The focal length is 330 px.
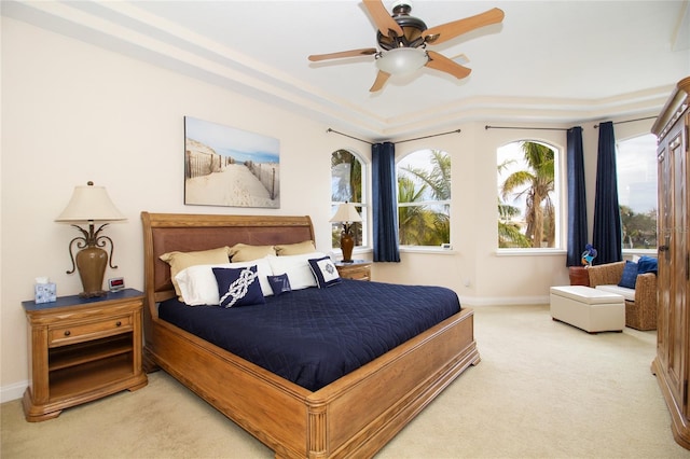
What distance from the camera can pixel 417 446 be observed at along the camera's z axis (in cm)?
183

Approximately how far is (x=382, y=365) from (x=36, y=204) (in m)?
2.75

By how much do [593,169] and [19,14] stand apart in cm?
662

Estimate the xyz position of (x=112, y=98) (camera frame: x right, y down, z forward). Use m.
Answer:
(-2.00, -1.13, 2.83)

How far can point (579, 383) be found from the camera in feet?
8.39

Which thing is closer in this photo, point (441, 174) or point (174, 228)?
point (174, 228)

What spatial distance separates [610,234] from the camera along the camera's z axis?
4664 millimetres

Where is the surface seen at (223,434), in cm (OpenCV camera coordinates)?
(-72, 122, 195)

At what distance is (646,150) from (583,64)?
2.16 meters

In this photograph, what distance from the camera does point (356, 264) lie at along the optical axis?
450cm

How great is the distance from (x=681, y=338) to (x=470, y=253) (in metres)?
3.14

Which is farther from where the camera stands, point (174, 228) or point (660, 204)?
point (174, 228)

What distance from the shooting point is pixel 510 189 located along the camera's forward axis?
5.38 metres

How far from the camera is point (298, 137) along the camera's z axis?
4.47 meters

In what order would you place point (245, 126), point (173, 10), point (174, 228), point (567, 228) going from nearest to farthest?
point (173, 10)
point (174, 228)
point (245, 126)
point (567, 228)

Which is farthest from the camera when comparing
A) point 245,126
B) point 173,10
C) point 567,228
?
point 567,228

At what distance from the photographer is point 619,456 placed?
5.72ft

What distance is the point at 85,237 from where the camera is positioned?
2.59m

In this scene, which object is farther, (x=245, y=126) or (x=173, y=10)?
(x=245, y=126)

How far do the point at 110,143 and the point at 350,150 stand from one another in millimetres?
3463

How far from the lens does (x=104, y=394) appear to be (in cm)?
232

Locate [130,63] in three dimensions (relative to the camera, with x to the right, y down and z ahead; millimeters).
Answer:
(-1903, -1482, 2926)

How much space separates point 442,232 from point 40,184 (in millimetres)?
5004
